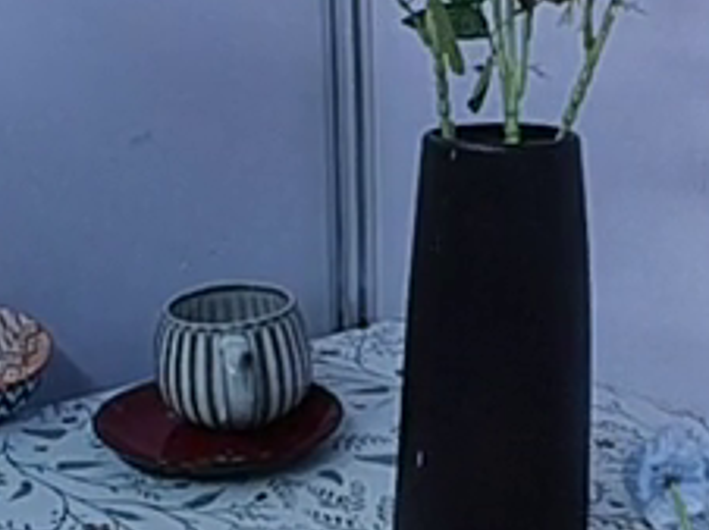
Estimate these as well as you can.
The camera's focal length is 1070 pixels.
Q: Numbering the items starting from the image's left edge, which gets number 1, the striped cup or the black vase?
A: The striped cup
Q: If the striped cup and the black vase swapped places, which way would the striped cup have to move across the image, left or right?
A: Right
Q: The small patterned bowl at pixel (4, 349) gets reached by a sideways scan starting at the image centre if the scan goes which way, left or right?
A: Left
